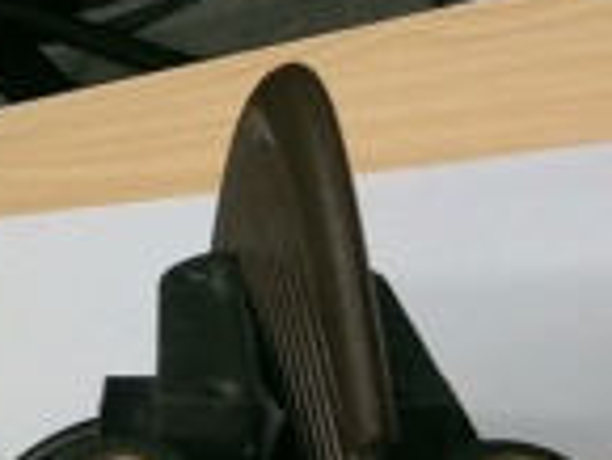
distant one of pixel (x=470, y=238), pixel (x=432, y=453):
Pixel (x=470, y=238)
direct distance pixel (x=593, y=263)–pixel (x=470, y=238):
39 mm
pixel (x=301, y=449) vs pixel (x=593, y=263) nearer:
Pixel (x=301, y=449)
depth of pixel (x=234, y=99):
426 mm
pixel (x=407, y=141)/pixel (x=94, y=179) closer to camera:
Pixel (x=407, y=141)
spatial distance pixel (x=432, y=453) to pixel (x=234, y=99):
358 mm
